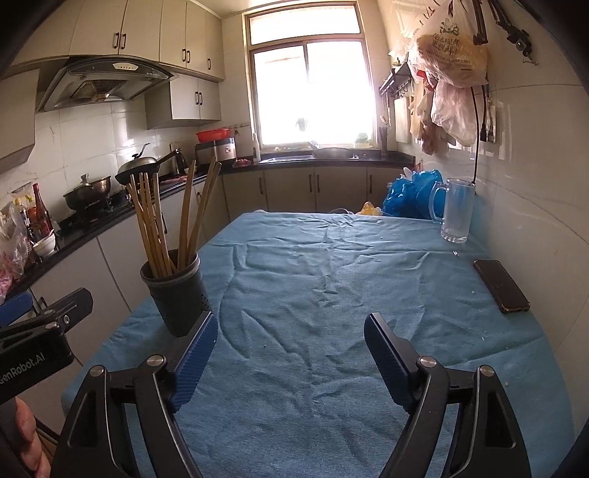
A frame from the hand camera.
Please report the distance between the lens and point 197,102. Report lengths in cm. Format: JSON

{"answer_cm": 150.3}

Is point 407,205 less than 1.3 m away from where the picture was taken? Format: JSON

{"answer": true}

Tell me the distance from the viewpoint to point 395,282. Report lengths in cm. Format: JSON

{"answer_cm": 34.6}

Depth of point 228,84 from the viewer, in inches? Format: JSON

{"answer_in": 66.9}

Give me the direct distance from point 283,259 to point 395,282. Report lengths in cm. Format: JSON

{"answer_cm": 21.4}

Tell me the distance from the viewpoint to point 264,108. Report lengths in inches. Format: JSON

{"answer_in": 73.8}

